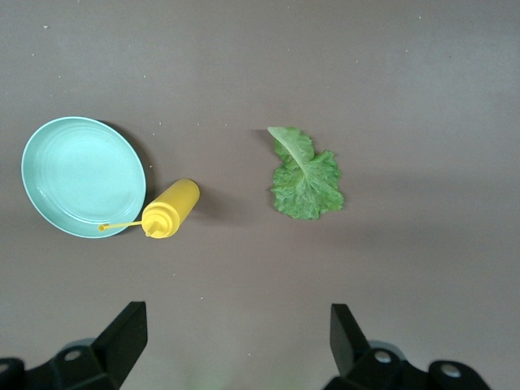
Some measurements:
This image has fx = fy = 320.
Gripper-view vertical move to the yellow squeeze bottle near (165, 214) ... up
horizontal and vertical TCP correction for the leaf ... 0.083 meters to the right / 0.045 meters up
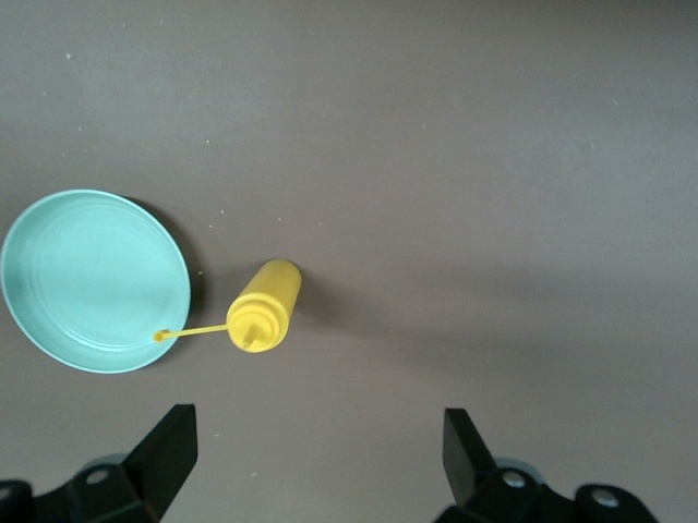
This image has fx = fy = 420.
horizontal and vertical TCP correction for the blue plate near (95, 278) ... 0.267 meters to the left / 0.009 meters up
